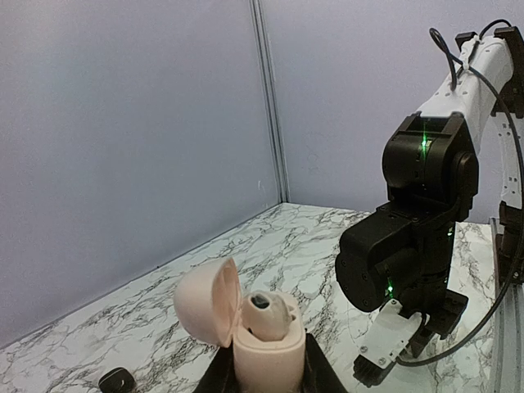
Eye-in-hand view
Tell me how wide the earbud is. about 0.014 m
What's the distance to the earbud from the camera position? about 0.069 m
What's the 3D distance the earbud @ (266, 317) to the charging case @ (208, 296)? about 0.016 m
